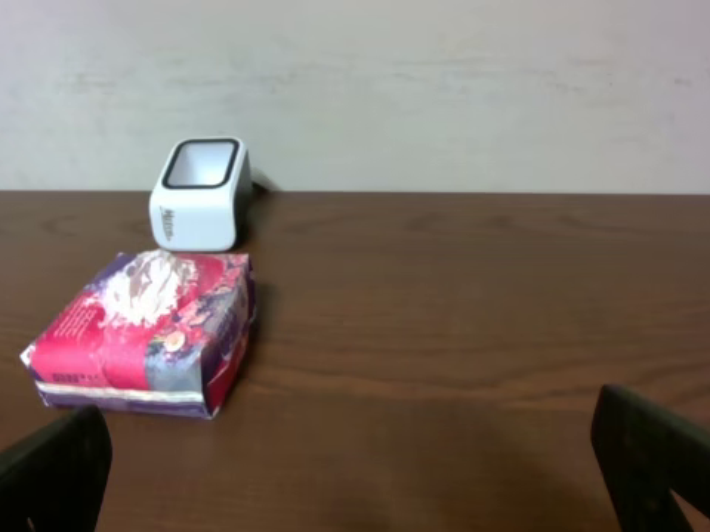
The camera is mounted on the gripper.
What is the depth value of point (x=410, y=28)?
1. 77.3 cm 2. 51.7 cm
2
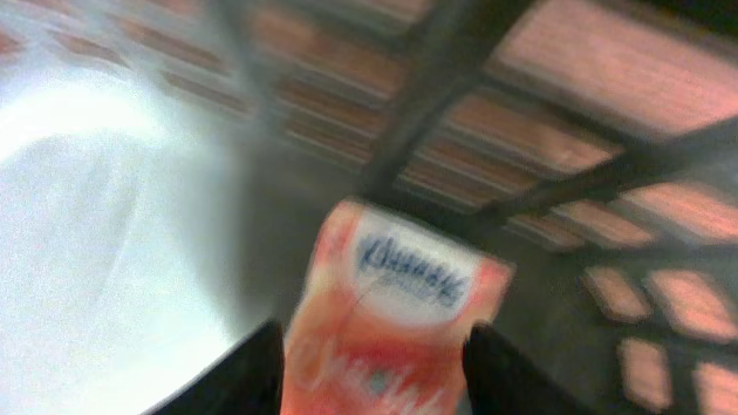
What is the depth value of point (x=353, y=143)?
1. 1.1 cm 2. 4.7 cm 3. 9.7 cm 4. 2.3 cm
3
